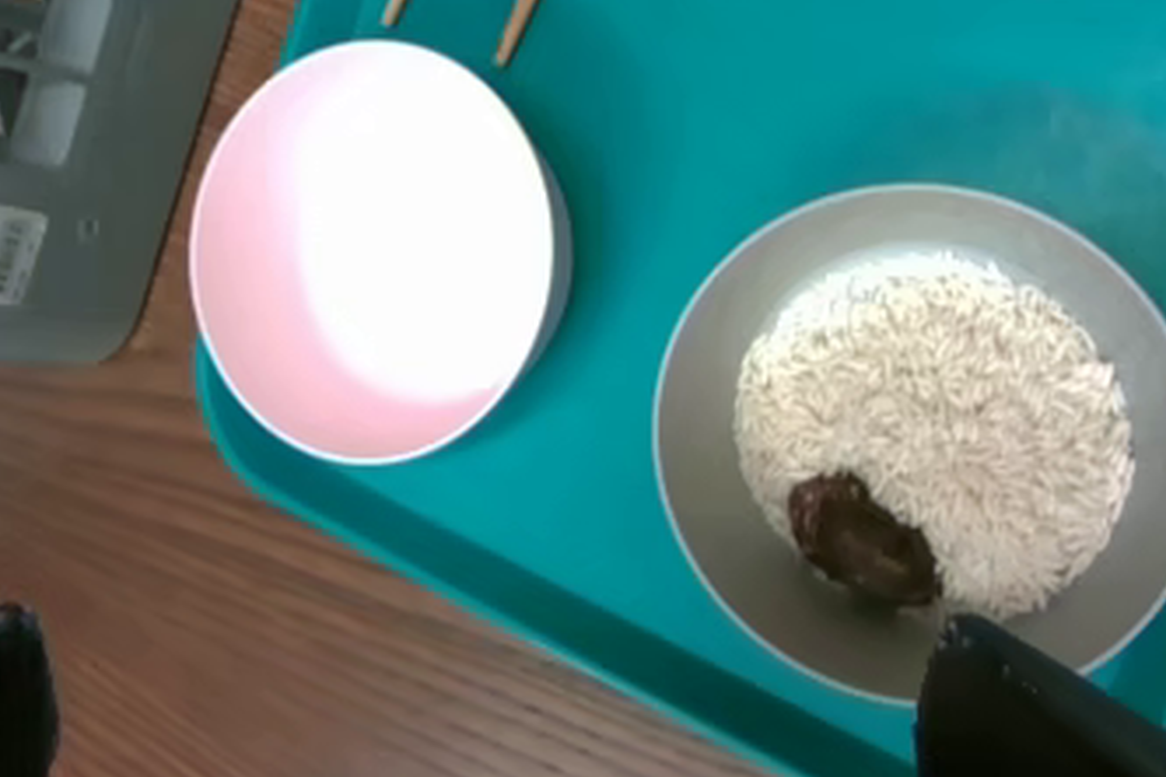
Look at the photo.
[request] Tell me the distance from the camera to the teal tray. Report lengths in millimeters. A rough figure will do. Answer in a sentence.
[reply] The photo places the teal tray at a depth of 319 mm.
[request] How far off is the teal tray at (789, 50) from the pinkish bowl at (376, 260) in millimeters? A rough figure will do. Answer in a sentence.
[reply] From the pinkish bowl at (376, 260) to the teal tray at (789, 50) it is 141 mm.
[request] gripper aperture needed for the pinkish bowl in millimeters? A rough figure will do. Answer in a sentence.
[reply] The real-world width of the pinkish bowl is close to 116 mm.
